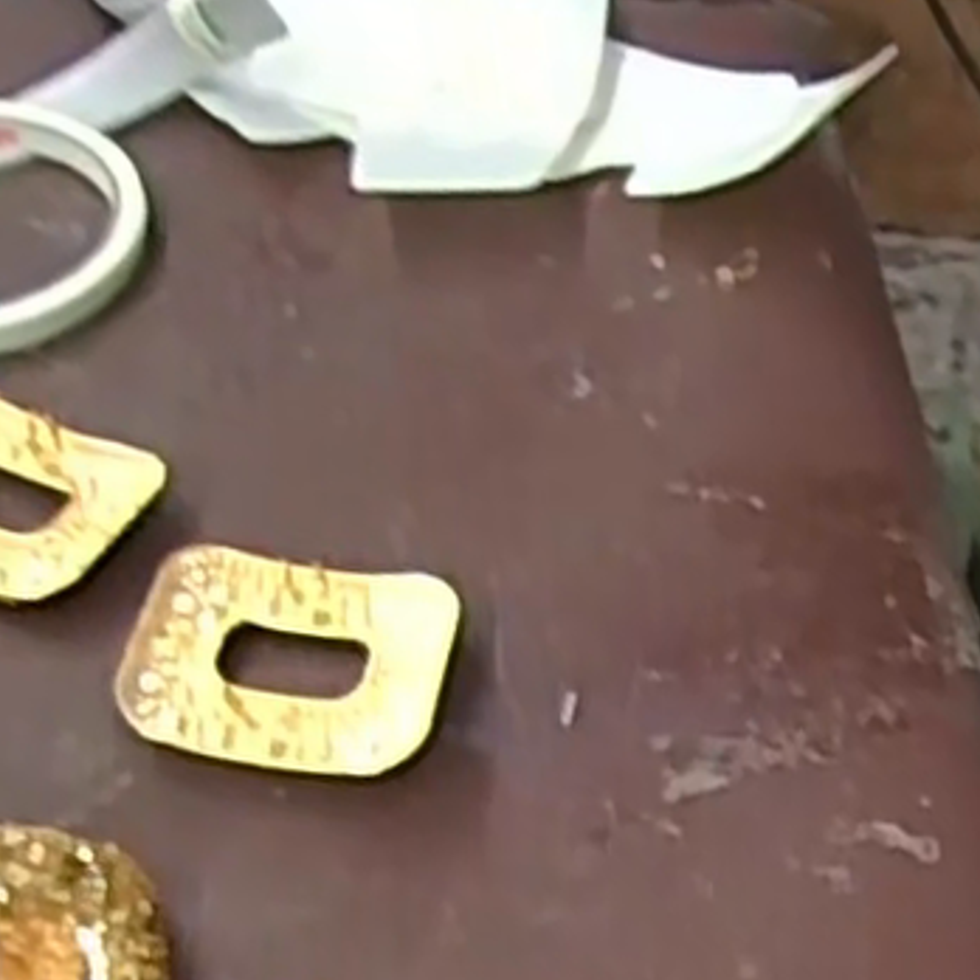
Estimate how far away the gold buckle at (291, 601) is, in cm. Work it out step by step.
Opposite edges: (125, 644), (444, 686)
True size: about 6.1 cm
Size in the image = sqrt((444 - 125)^2 + (686 - 644)^2) = 322 px
Focal length: about 1880 px
Depth = focal length * true size / size in the image = 1880 * 6.1 / 322 = 35.6 cm
